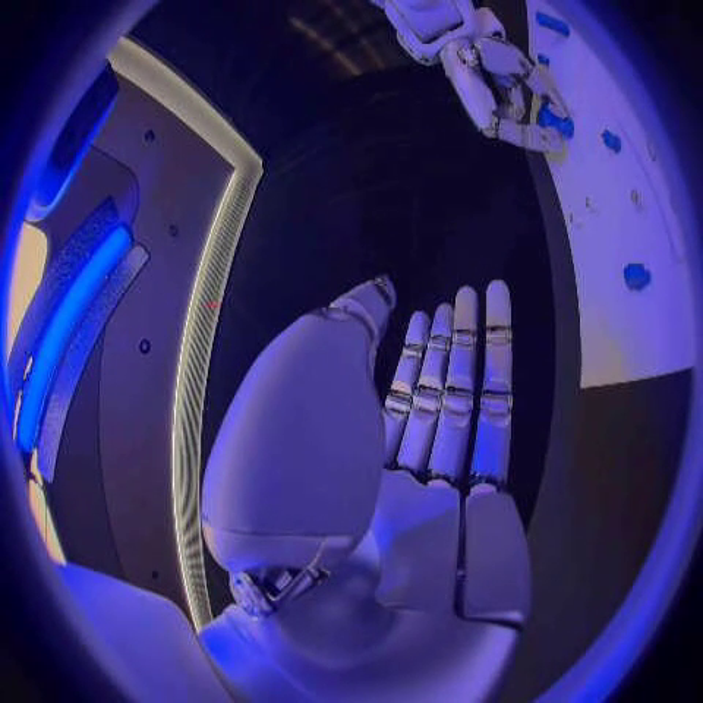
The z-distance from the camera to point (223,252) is 119.2 centimetres.
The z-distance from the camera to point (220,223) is 117.2 centimetres.
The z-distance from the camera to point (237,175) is 125.1 centimetres.
